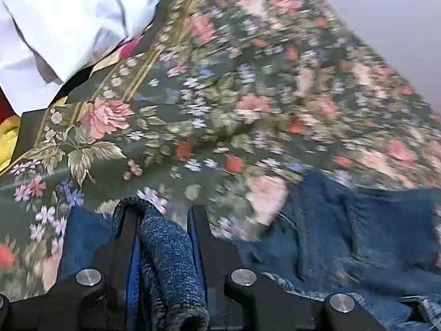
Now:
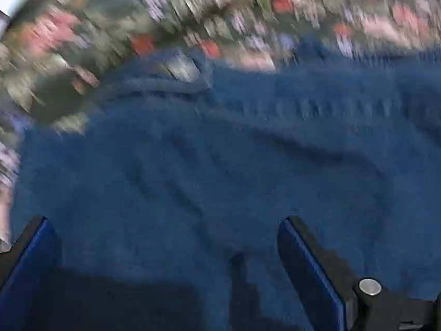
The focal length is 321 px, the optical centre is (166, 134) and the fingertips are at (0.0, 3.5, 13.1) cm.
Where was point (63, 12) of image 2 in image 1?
[117, 97]
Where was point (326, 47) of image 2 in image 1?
[327, 176]
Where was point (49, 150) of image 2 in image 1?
[97, 229]
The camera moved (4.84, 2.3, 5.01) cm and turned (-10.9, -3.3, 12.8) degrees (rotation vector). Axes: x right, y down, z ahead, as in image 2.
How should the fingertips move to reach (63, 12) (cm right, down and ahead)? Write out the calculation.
Same point in image 1: (117, 97)
Lens distortion: too large to triangulate
Depth ≈ 26.3 cm
Right of the camera ≈ -9.2 cm
Down from the camera ≈ -11.0 cm
Offset = (right, down, depth) - fingertips = (-9.2, -11.0, 26.3) - (0.0, 3.5, 13.1) = (-9.2, -14.5, 13.2) cm
Between the fingers? no
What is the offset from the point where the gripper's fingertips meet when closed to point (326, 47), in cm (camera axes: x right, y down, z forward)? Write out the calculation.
Same point in image 1: (327, 176)
Lens distortion: too large to triangulate
Depth ≈ 23.4 cm
Right of the camera ≈ 13.3 cm
Down from the camera ≈ -7.2 cm
Offset = (right, down, depth) - fingertips = (13.3, -7.2, 23.4) - (0.0, 3.5, 13.1) = (13.3, -10.7, 10.3) cm
Between the fingers? no
